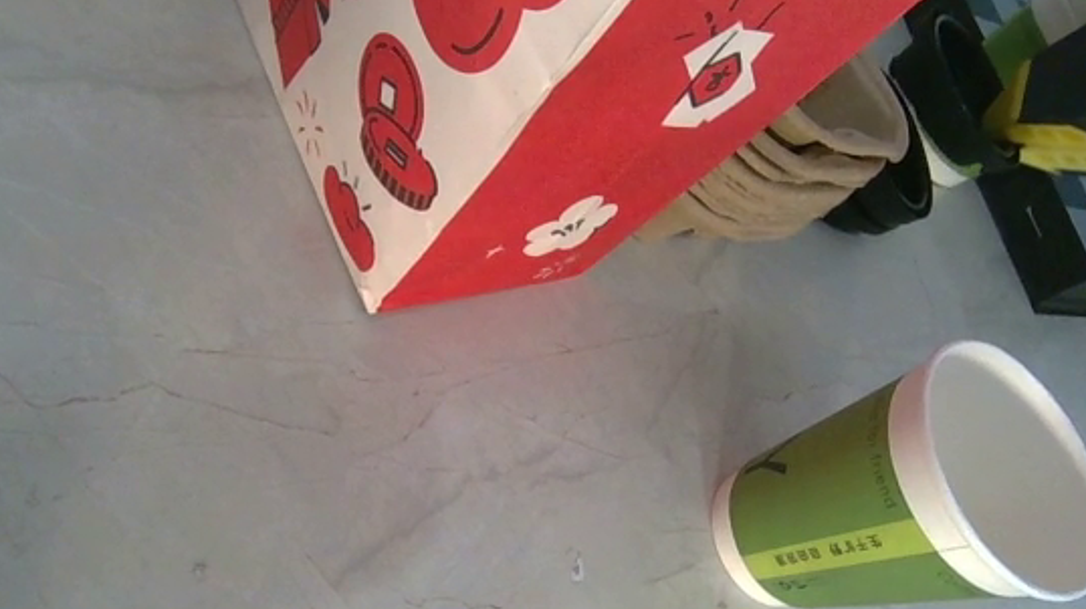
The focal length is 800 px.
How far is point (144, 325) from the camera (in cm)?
25.8
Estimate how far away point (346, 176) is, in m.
0.275
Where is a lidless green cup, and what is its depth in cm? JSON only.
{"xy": [943, 489], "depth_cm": 23.3}
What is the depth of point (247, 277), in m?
0.280
